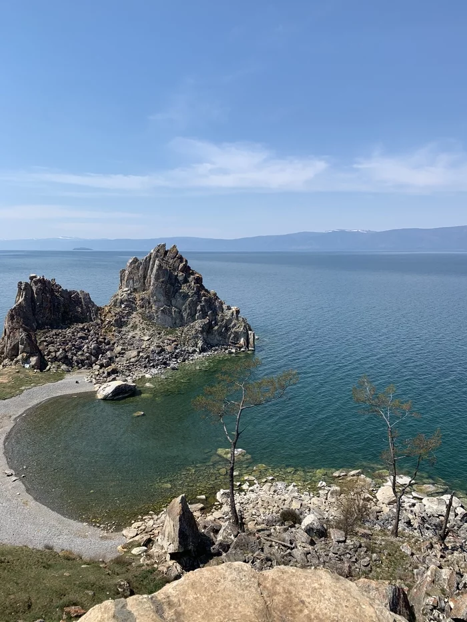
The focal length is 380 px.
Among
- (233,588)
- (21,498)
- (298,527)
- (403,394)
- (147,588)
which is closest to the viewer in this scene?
(233,588)

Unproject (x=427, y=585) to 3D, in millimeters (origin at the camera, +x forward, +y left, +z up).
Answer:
(27625, -13954, -19675)

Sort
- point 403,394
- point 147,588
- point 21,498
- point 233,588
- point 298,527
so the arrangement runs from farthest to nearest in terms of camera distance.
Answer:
point 403,394 → point 21,498 → point 298,527 → point 147,588 → point 233,588

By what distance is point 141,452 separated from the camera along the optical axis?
2176 inches

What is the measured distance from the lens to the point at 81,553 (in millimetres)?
35844

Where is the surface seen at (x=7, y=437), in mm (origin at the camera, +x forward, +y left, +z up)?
(58562, 34453, -19180)

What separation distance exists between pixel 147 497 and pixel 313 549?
20.8 metres

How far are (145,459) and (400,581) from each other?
114 ft

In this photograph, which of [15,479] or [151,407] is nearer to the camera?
[15,479]

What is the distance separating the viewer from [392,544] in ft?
114

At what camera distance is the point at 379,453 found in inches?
2126

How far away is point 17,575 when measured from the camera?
90.6 feet

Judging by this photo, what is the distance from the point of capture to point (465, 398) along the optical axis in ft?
223

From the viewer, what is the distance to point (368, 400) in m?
41.8

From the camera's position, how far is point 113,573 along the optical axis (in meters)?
30.4

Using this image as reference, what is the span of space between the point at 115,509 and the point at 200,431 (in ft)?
66.7

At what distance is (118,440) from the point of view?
58.8 m

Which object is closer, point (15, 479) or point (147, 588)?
point (147, 588)

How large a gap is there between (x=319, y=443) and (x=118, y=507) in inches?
1131

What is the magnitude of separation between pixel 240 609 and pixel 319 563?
16.8 m

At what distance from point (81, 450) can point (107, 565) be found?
25.7 metres

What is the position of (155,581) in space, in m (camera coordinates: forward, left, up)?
(29.58, 6.02, -20.76)

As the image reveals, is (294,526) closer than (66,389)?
Yes
